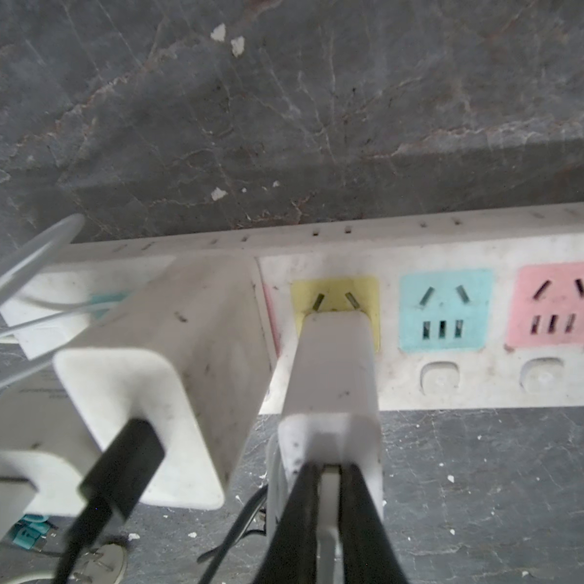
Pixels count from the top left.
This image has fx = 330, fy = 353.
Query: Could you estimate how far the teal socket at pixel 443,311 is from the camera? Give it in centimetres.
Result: 12.6
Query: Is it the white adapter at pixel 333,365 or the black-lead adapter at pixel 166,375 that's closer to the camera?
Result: black-lead adapter
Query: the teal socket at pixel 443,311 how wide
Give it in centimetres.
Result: 3.4
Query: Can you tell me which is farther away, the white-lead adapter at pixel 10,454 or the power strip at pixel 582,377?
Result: power strip
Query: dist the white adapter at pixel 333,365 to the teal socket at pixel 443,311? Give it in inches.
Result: 2.1
